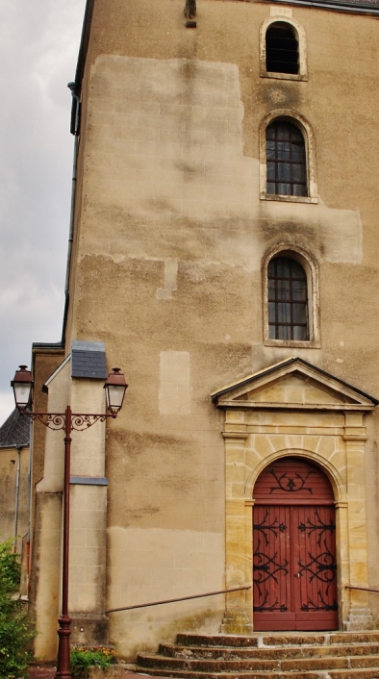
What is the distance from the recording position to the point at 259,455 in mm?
15088

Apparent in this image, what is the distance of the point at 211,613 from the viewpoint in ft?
47.2

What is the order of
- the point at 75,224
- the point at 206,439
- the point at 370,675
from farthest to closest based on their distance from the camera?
the point at 75,224, the point at 206,439, the point at 370,675

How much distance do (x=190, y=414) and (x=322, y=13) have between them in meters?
8.10

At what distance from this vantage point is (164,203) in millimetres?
15881

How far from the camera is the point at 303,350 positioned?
15661mm

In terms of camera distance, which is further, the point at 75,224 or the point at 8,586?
the point at 75,224

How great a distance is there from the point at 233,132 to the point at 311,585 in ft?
25.3

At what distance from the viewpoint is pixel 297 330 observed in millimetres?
16036

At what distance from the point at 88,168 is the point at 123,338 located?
2.97m

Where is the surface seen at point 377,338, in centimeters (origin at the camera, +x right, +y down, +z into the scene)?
(316, -3, 1587)

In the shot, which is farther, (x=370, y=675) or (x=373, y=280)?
(x=373, y=280)

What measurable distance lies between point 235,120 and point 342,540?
24.2 feet

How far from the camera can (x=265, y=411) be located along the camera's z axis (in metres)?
15.2

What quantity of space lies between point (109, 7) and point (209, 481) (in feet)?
28.0

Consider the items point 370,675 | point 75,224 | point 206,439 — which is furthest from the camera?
point 75,224

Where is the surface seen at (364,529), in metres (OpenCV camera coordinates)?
(2.76, 2.99, 14.98)

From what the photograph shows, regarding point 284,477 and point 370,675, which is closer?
point 370,675

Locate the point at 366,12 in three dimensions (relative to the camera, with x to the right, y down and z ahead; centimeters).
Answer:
(334, -617, 1760)

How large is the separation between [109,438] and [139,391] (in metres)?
0.87

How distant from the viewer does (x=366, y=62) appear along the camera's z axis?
1737 cm

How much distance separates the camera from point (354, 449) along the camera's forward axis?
50.2 feet

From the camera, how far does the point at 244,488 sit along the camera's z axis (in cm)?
1487
